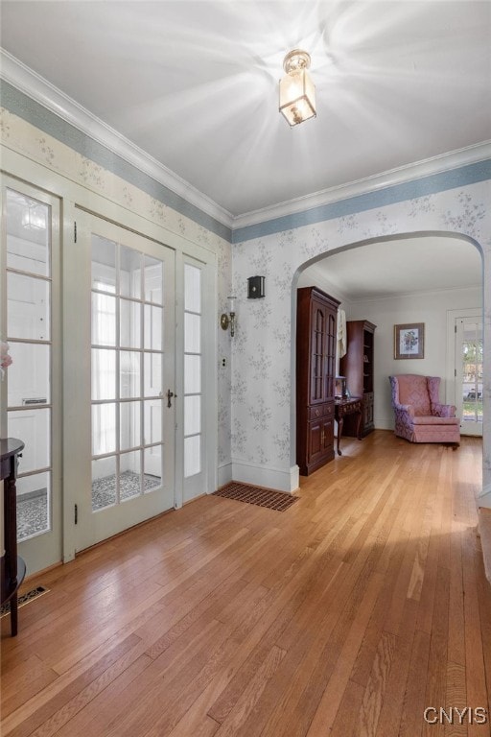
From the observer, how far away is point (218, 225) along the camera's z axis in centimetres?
320

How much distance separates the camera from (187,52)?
1.60 m

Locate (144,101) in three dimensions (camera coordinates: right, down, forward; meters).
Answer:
(-0.59, -1.55, 1.89)

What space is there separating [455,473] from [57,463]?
3.99 metres

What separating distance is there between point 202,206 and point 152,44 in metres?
1.41

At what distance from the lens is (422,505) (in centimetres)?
283

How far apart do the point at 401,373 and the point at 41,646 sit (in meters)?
6.53

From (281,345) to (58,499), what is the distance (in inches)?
83.8

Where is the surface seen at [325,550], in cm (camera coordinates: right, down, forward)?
(52, 117, 211)

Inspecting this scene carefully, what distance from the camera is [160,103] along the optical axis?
6.26 ft

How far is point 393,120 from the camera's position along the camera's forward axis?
2.02 metres

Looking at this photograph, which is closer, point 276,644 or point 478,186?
point 276,644

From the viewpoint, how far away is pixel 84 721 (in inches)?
41.8

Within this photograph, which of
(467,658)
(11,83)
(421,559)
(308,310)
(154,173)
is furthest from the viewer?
(308,310)

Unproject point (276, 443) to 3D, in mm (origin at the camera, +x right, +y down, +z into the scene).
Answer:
(300, 724, 3146)

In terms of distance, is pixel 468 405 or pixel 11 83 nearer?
pixel 11 83

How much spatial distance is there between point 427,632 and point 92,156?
3127 mm

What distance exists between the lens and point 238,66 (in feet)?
5.50

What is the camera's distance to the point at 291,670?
1.25 m

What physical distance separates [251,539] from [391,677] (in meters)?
1.13

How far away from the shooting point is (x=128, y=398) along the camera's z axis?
2340 millimetres

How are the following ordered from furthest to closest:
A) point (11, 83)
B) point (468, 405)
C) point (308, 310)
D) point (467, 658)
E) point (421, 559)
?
point (468, 405) → point (308, 310) → point (421, 559) → point (11, 83) → point (467, 658)

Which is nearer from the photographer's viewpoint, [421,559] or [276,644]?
[276,644]
